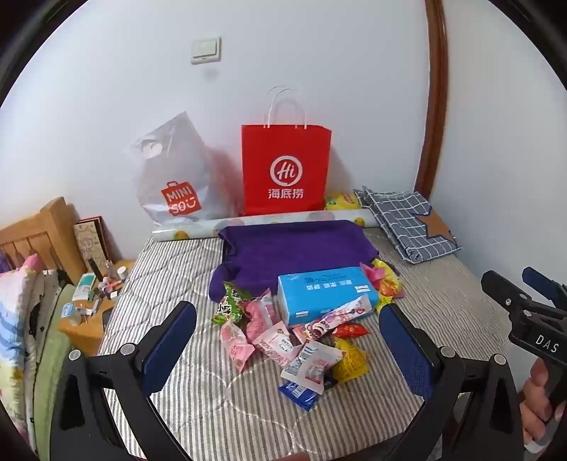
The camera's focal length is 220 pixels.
Prompt: For this image, determine the depth of pixel (x=247, y=125). A rough figure will do.
Response: From the viewpoint of this photo, pixel (x=247, y=125) is 562mm away.

Prompt: Tell me how far it is between pixel (x=247, y=125) and pixel (x=232, y=101). A rough figure will do.
Response: In the real scene, pixel (x=247, y=125) and pixel (x=232, y=101) are separated by 85mm, point to point.

Prompt: How much farther from the viewer is pixel (x=293, y=148) than pixel (x=249, y=286)? A rough figure will do.
Response: The front-to-back separation from pixel (x=249, y=286) back to pixel (x=293, y=148) is 150mm.

